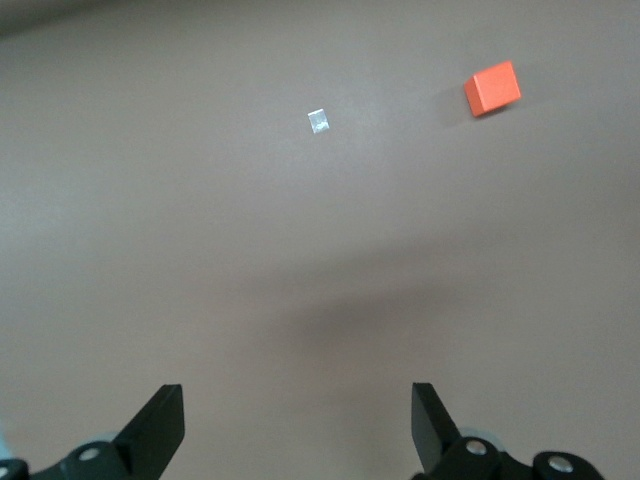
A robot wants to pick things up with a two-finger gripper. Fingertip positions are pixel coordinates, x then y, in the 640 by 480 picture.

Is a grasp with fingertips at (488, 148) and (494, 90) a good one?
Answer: No

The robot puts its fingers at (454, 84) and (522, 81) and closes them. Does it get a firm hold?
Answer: Yes

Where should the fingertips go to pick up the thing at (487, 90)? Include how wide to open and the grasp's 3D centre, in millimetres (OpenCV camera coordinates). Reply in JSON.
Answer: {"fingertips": [[457, 100], [521, 80]], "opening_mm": 86, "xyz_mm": [222, -205, 514]}

